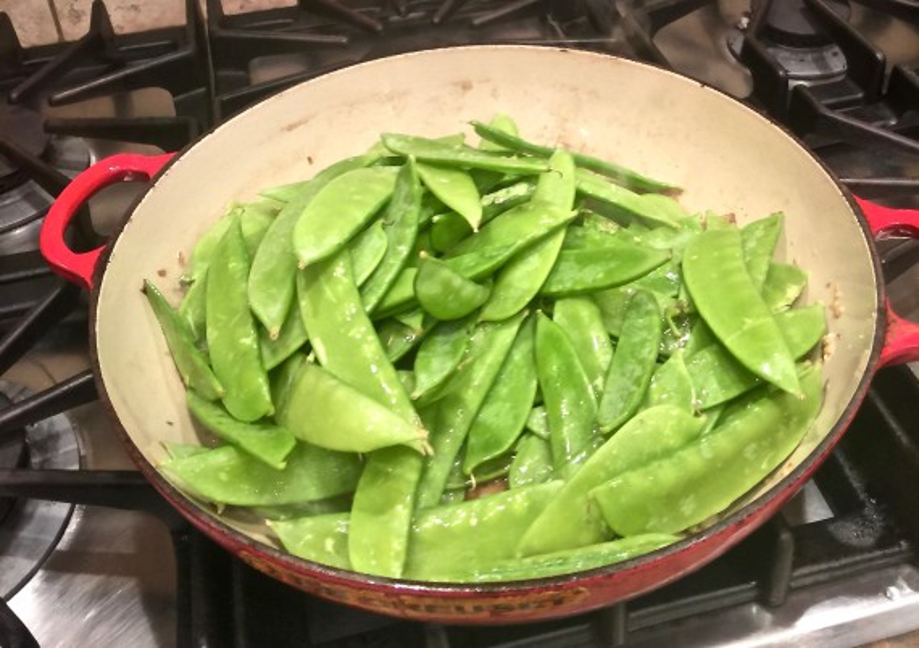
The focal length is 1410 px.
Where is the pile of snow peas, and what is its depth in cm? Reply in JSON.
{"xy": [484, 361], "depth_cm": 56.4}
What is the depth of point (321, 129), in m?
0.66
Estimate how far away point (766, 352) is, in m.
0.55
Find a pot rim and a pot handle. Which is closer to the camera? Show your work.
Pot rim: pixel (510, 587), depth ≈ 46.2 cm
Pot handle: pixel (78, 199), depth ≈ 59.2 cm
Comparison: 46.2 < 59.2
Closer to the camera: pot rim
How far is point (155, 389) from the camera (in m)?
0.58
